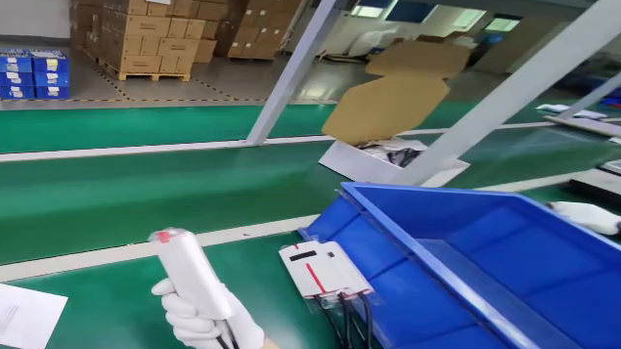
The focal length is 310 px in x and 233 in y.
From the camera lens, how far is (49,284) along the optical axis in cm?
33.1

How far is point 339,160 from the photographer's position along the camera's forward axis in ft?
3.531

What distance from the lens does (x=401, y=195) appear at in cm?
72.1

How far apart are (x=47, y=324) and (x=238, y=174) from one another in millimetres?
740

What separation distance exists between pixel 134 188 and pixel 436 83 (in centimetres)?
91.6

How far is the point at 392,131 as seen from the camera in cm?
118.8

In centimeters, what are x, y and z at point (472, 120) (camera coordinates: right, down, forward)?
(23.4, -11.7, 77.0)

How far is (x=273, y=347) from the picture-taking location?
1.157 feet

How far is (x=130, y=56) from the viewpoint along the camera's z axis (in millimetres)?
3200

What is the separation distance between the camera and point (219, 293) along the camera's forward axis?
1.005 ft

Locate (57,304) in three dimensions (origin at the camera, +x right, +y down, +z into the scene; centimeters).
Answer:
(-30.8, 24.3, 31.5)

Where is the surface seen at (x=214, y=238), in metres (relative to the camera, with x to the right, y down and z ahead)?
(-0.160, 0.166, 0.614)

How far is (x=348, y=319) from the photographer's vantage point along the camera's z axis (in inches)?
21.19

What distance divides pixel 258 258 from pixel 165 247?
313 millimetres

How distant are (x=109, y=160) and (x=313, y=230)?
1.685 feet

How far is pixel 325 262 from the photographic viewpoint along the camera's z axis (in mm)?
603
